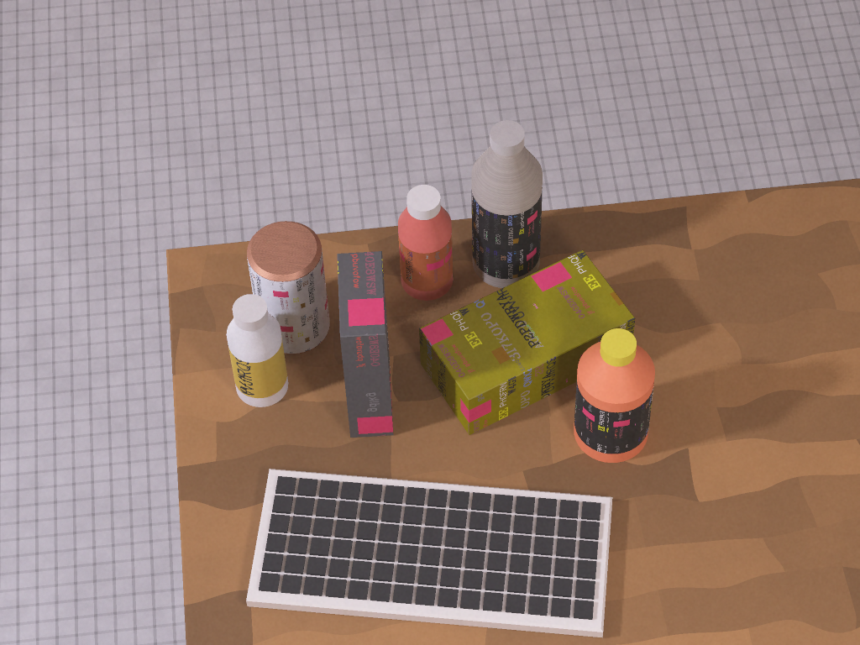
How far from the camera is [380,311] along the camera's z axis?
178.5 cm

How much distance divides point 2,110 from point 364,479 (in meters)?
1.701

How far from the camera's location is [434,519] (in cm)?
183.4

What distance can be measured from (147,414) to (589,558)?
1.348 m

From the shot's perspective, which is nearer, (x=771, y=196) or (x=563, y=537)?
(x=563, y=537)

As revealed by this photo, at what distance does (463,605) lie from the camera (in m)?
1.787

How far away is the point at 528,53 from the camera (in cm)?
341.7

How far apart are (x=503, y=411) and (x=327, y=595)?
23.8cm

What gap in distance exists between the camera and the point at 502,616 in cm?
178.4

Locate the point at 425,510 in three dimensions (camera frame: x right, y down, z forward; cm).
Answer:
(-0.4, 16.2, 184.3)

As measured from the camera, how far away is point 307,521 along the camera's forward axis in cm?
183.6

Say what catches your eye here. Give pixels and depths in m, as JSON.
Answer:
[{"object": "bottle", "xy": [614, 398], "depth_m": 1.801}]

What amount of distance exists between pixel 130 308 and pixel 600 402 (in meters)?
1.469

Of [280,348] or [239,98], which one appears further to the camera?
[239,98]

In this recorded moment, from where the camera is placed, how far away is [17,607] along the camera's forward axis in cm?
287.4

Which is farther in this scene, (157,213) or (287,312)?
(157,213)

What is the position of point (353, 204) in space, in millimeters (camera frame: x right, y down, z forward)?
(-116, -180, 3251)

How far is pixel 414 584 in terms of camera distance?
1.802m
